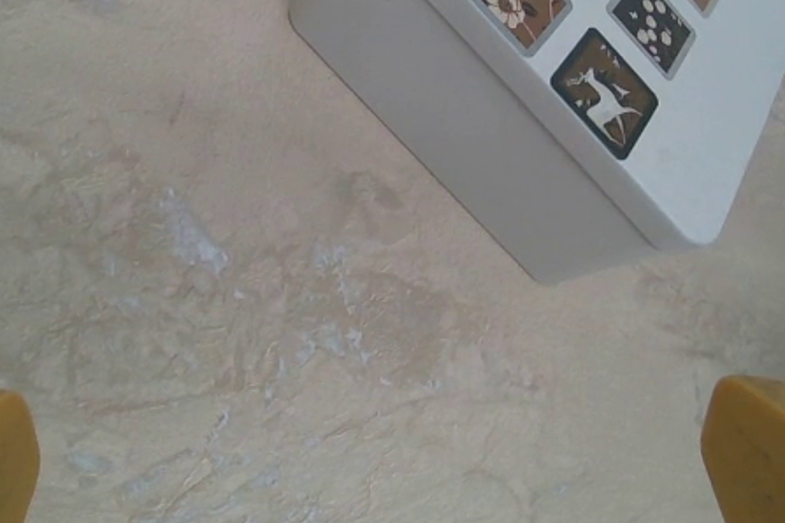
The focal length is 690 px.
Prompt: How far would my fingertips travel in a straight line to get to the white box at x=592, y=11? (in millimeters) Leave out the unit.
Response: 207

